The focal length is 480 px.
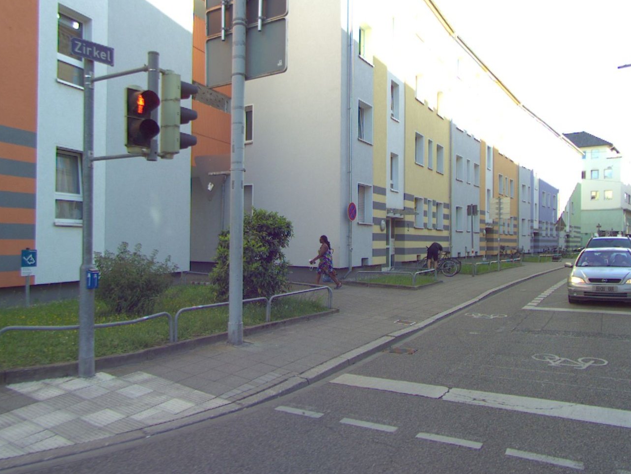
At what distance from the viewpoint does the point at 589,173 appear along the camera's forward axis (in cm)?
7489

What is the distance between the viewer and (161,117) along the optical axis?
4.99 metres

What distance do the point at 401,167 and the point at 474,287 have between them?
696cm

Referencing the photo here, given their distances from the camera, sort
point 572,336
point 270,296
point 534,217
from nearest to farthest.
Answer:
1. point 572,336
2. point 270,296
3. point 534,217

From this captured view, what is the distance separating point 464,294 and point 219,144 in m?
9.58

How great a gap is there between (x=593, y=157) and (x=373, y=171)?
6929 cm

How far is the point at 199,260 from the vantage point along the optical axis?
61.5ft

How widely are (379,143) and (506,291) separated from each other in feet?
22.5

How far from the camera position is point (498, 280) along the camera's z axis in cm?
1793

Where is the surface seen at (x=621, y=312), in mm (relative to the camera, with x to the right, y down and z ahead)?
(6585, 1558, 10844)

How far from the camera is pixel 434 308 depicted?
36.8ft

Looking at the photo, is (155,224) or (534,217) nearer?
(155,224)

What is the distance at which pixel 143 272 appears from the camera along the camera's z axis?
7.53 meters

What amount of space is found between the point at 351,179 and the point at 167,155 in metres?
11.8

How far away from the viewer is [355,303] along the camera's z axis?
11269 millimetres

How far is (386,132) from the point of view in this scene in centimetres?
1922

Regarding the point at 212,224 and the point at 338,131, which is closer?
the point at 338,131

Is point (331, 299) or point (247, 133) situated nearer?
point (331, 299)

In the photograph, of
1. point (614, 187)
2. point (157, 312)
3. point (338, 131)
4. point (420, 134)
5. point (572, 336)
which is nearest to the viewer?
point (157, 312)

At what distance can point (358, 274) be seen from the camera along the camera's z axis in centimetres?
1704

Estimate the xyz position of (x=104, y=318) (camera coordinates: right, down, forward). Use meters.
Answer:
(-3.21, 1.19, 7.20)

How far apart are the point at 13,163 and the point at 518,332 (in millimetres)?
9598

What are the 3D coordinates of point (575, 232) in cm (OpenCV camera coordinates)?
(3242, -49, 6240)
